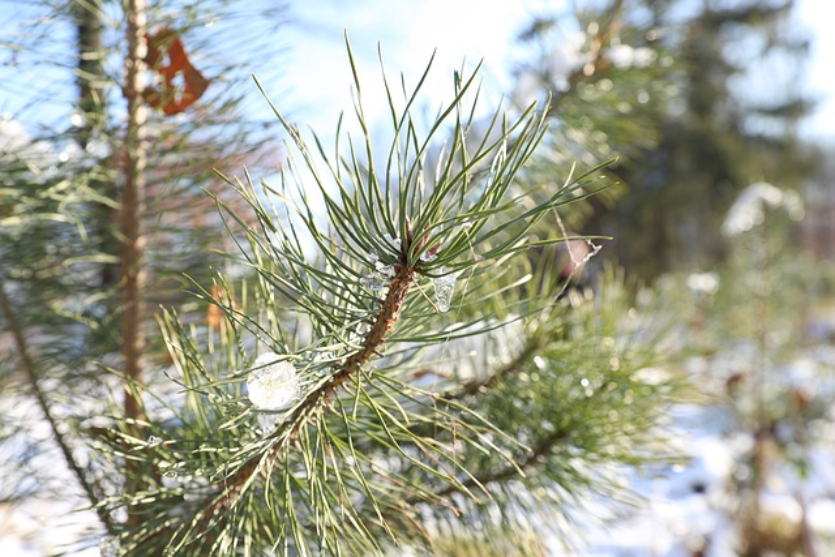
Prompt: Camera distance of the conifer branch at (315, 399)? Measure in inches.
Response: 11 in.

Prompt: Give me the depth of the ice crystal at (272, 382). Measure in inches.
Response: 11 in.

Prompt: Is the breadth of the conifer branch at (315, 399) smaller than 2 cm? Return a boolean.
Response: True

